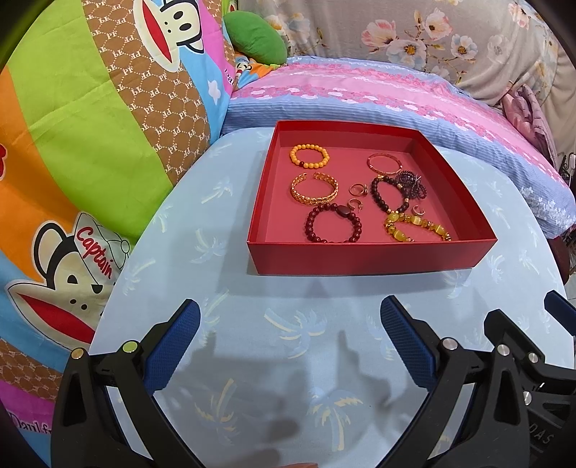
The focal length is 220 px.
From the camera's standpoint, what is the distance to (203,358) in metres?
0.154

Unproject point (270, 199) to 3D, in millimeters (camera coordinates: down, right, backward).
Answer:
(-40, -21, -260)

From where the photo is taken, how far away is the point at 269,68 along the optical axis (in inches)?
26.26

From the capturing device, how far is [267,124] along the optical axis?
18.07 inches

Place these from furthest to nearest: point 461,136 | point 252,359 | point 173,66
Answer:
point 461,136 > point 173,66 > point 252,359

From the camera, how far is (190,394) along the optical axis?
133 mm

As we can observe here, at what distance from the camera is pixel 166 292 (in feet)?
0.634

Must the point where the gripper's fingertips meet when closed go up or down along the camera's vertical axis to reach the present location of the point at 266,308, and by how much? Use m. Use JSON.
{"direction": "down", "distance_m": 0.029}

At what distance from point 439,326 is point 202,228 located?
269mm

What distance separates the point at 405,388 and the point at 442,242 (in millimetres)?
124

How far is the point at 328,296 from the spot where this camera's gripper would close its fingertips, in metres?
0.069

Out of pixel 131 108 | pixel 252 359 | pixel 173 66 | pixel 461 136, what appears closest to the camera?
pixel 252 359

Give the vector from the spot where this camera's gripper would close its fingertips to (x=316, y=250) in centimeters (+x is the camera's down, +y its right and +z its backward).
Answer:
(-2.3, 2.2, -3.4)

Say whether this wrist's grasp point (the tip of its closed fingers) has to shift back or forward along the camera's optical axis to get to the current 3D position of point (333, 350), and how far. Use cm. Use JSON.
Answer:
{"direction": "forward", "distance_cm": 2.5}

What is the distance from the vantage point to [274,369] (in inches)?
5.87

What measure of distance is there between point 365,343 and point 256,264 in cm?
11.4

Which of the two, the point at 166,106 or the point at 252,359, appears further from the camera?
the point at 166,106

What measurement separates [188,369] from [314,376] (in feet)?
0.342

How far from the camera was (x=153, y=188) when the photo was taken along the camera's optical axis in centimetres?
27.3

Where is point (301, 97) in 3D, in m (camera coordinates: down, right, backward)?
(-0.308, 0.030, -0.433)

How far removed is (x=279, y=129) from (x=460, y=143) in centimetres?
41.3

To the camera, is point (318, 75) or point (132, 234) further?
point (318, 75)

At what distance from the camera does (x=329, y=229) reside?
233 millimetres

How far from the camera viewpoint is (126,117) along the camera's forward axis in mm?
208

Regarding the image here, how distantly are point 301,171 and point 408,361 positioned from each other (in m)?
0.272

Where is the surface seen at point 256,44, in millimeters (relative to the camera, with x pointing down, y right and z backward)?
(-728, -120, -613)

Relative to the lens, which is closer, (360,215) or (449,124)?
(360,215)
